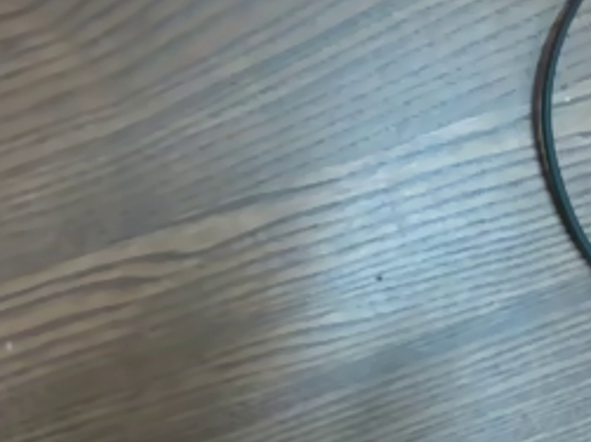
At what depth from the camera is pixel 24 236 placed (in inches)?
11.68

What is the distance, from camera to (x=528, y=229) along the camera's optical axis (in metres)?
0.29

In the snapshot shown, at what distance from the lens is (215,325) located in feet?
0.96

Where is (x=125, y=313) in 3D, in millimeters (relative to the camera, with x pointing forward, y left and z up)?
(293, 61, -34)

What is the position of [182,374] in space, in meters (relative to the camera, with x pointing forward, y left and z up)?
(0.291, 0.041, -0.057)

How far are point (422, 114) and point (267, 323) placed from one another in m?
0.10

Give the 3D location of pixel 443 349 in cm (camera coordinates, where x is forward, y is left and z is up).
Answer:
(28.9, -5.7, -4.9)

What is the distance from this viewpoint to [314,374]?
0.29 metres

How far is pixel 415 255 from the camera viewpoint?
0.959 feet

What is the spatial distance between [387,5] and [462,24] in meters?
0.03

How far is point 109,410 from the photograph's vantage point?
0.952 feet

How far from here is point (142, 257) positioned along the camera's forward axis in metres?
0.29

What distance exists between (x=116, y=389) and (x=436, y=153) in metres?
0.15

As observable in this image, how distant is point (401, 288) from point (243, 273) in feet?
0.20

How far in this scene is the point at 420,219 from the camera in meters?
0.29

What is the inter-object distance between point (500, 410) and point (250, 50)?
0.17 meters

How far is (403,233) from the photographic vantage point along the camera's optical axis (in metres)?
0.29

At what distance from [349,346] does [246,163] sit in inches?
3.16
